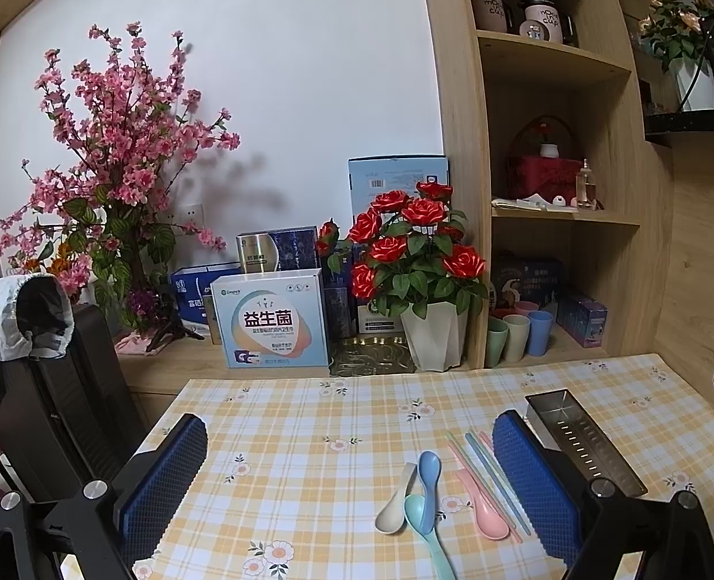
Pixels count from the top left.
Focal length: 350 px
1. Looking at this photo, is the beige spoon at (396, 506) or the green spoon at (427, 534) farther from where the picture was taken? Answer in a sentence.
Of the beige spoon at (396, 506) and the green spoon at (427, 534), the more distant from the viewpoint is the beige spoon.
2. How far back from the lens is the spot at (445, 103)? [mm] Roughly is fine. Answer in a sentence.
The spot at (445, 103) sits 849 millimetres from the camera.
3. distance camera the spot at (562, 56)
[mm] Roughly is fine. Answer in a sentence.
In this image, the depth of the spot at (562, 56) is roughly 556 millimetres.
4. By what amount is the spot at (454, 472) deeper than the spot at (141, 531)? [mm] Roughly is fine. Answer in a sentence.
The front-to-back separation from the spot at (141, 531) back to the spot at (454, 472) is 408 millimetres.
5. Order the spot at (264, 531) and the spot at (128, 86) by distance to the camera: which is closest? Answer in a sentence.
Of the spot at (264, 531) and the spot at (128, 86), nearest the camera position is the spot at (264, 531).
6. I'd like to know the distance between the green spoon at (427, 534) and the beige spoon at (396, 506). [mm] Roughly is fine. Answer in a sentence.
The green spoon at (427, 534) and the beige spoon at (396, 506) are 70 millimetres apart.
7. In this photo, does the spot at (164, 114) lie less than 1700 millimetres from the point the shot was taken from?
yes
